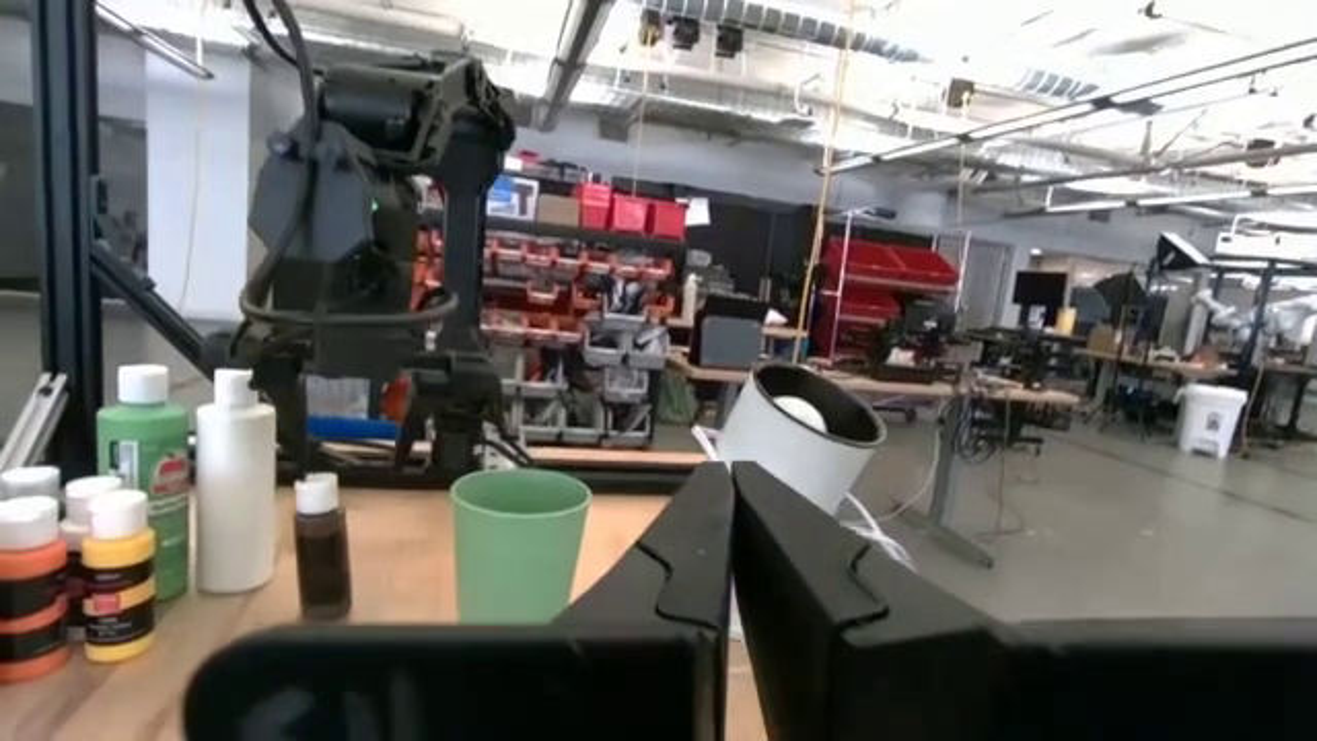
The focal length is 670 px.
Can u tell how long the yellow bottle at 116,546 is
Answer: 10.2cm
Tell me which of the green cup at 515,544 and the tall green bottle at 145,422 sits nearer to the lens.
Answer: The green cup
Please give distance of the green cup at 515,544 from the yellow bottle at 116,546.
Answer: 23.9cm
